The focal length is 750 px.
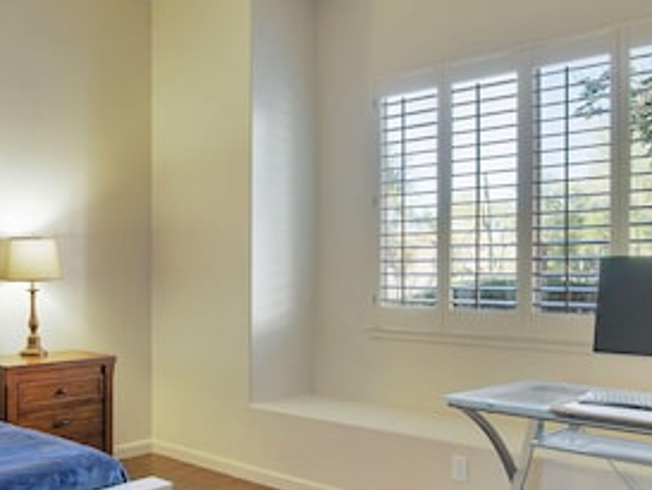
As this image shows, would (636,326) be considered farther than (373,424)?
No

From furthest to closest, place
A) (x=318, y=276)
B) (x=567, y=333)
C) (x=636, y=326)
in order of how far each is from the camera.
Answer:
(x=318, y=276) > (x=567, y=333) > (x=636, y=326)

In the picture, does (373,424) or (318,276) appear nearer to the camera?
(373,424)

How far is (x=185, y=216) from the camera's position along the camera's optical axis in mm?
4776

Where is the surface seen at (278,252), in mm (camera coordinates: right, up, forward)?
(-309, -46, 4608)

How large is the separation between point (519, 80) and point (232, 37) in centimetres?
161

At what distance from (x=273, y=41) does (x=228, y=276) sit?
1.43 metres

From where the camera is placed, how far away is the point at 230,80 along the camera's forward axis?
455 cm

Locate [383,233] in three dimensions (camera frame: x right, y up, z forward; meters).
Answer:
(0.30, 0.07, 4.59)

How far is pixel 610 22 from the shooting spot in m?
3.93

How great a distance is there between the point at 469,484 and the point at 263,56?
8.51ft

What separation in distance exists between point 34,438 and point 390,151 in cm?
281

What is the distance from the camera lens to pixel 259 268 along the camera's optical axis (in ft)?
14.7

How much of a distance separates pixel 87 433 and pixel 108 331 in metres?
0.85

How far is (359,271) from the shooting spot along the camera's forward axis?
4.69m

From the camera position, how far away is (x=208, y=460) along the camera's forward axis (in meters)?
4.56

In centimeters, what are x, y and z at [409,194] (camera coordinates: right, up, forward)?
(44, 28, 450)

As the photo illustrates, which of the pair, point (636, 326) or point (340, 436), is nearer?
point (636, 326)

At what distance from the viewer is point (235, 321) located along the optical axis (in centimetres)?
448

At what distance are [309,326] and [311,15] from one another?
6.45ft

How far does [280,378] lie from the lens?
4.62 m

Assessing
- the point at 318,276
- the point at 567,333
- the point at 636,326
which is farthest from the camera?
the point at 318,276

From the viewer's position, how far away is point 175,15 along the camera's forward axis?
487cm
